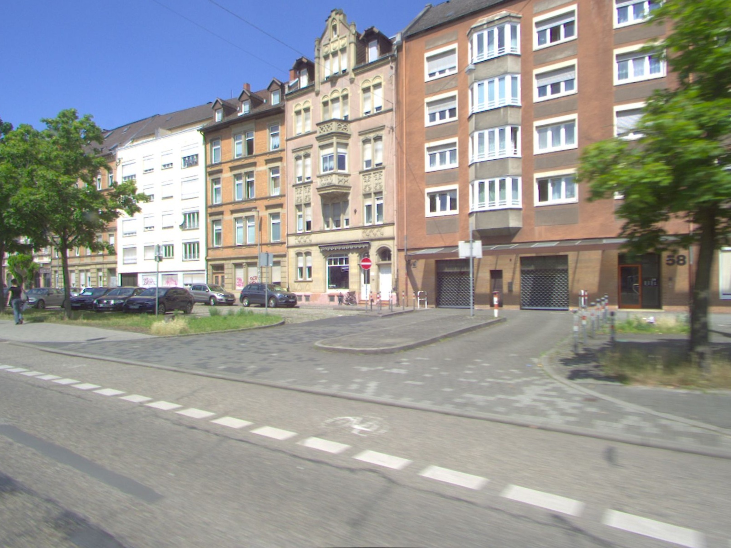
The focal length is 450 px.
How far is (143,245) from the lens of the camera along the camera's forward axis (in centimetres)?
4492

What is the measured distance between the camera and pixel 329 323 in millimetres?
19140

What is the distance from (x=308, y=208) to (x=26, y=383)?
27264 millimetres

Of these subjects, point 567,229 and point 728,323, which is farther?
point 567,229

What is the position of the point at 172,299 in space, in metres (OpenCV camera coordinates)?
(-10.03, 1.29, 23.36)

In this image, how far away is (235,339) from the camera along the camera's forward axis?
44.3 feet

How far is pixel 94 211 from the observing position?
19.0 m

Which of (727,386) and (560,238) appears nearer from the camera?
(727,386)

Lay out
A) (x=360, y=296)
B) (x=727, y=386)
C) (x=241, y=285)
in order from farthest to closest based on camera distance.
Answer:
(x=241, y=285)
(x=360, y=296)
(x=727, y=386)

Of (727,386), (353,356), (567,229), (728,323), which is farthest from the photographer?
(567,229)

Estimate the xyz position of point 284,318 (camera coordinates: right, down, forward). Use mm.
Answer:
(-3975, 2132, 22061)

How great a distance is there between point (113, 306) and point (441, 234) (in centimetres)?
1859

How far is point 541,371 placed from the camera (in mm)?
8265

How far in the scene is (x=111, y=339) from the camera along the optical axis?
13.7 m

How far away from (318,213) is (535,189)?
15.4m

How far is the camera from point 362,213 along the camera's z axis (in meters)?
30.6

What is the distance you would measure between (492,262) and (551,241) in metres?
3.31

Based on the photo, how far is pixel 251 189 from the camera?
1488 inches

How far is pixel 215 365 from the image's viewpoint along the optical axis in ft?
30.9

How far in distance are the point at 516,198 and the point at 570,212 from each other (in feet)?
9.73

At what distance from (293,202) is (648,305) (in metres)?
24.2

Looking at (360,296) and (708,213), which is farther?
(360,296)

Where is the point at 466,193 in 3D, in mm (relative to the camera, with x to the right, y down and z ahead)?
(5885, -4491, 26204)
